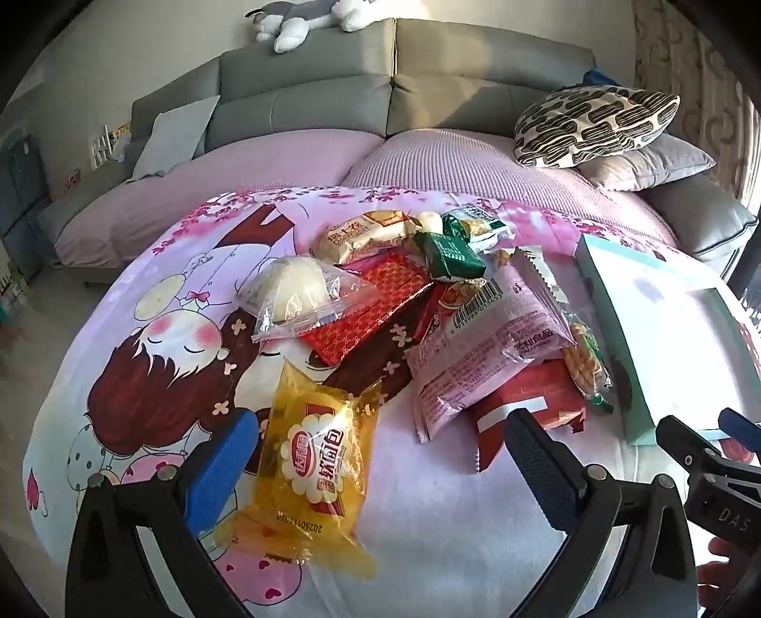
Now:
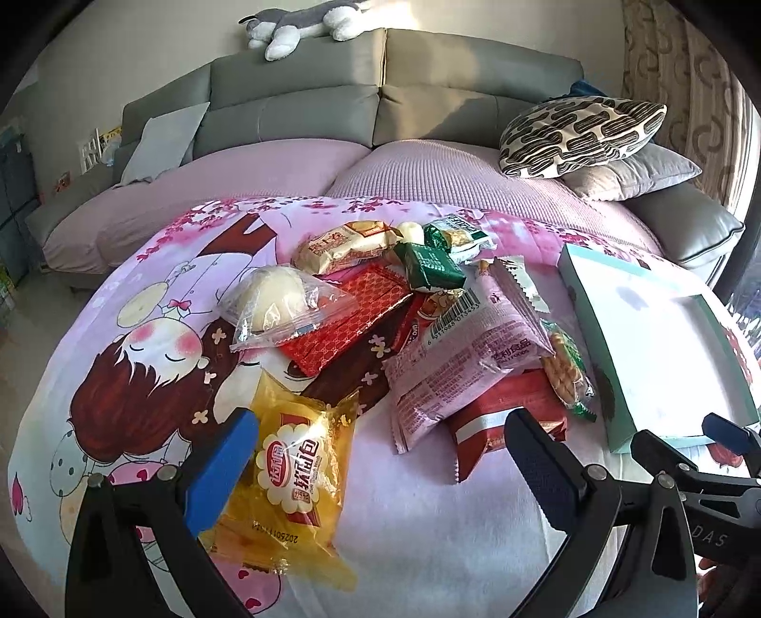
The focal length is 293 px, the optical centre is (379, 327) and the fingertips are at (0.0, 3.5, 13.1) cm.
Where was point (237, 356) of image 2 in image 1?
[258, 346]
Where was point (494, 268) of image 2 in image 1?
[516, 258]
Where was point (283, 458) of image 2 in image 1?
[308, 448]
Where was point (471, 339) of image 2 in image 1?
[494, 328]
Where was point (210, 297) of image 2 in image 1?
[229, 288]
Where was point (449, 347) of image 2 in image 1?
[472, 337]
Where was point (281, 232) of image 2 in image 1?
[299, 223]
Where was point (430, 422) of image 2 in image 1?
[452, 412]
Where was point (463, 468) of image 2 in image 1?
[484, 457]
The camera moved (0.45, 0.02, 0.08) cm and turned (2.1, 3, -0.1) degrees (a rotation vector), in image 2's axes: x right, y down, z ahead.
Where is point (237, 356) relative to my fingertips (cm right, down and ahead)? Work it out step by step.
In image 1: (258, 346)
Lens distortion: small
Corrected for the turn = (258, 346) rotated by (-2.1, -3, 0.1) degrees = (239, 357)
Disparity in x = 239 - 237 = 2 px, too small to triangulate
Depth by eye ≈ 20.8 cm
Right of the camera ≈ -11.0 cm
Down from the camera ≈ 2.2 cm
Offset = (right, down, depth) - fingertips = (-11.0, 2.2, 20.8) - (0.0, 3.5, 13.1) = (-11.0, -1.3, 7.7) cm
Between the fingers? no
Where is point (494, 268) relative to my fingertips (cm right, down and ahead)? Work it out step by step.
In image 1: (516, 258)
Lens distortion: too large to triangulate
Depth by eye ≈ 15.5 cm
Right of the camera ≈ 6.6 cm
Down from the camera ≈ -3.3 cm
Offset = (right, down, depth) - fingertips = (6.6, -3.3, 15.5) - (0.0, 3.5, 13.1) = (6.6, -6.8, 2.4) cm
Between the fingers? no
